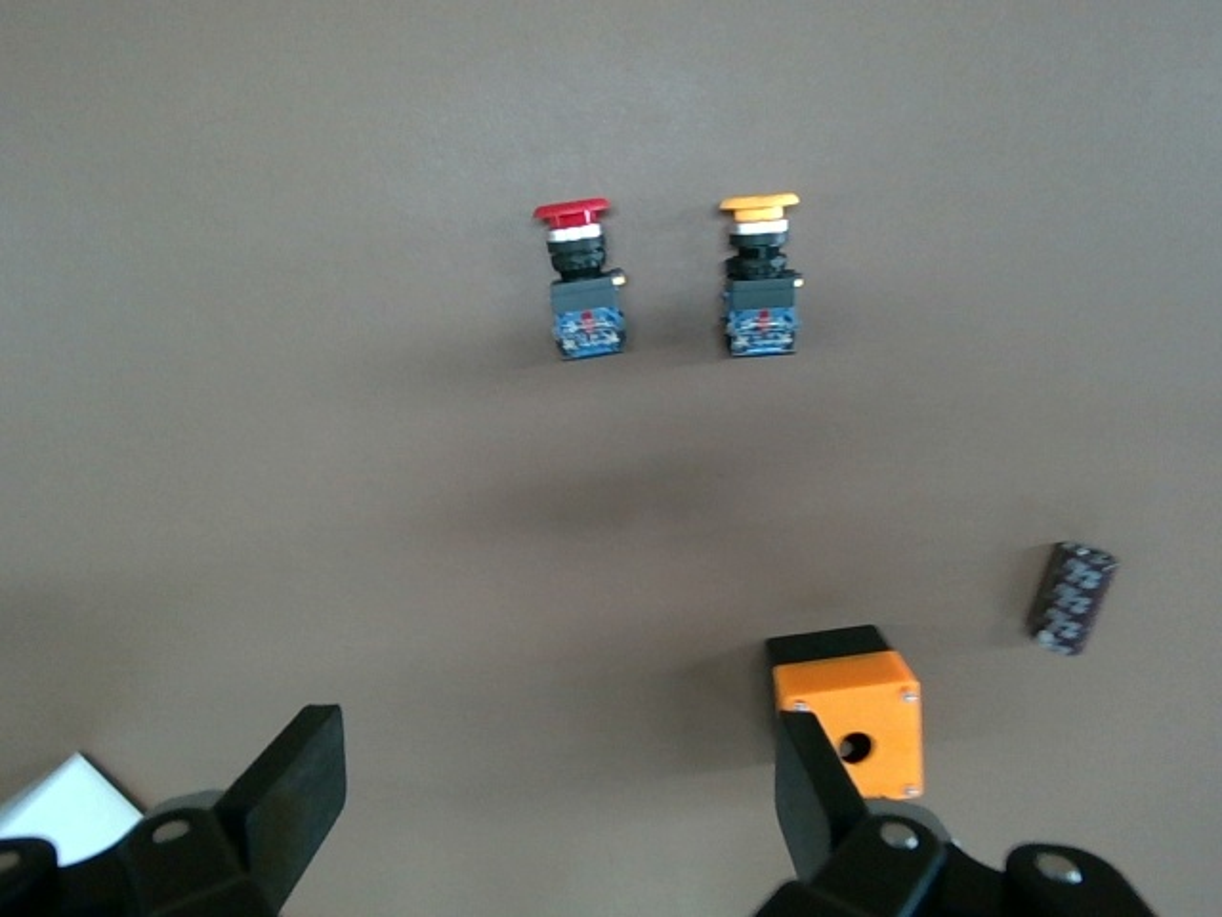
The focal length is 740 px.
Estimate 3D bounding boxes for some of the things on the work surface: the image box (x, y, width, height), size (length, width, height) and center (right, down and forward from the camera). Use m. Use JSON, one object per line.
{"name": "black patterned cylinder", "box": [1029, 543, 90, 112], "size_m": [0.064, 0.024, 0.028], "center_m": [0.273, 0.082, 0.436]}

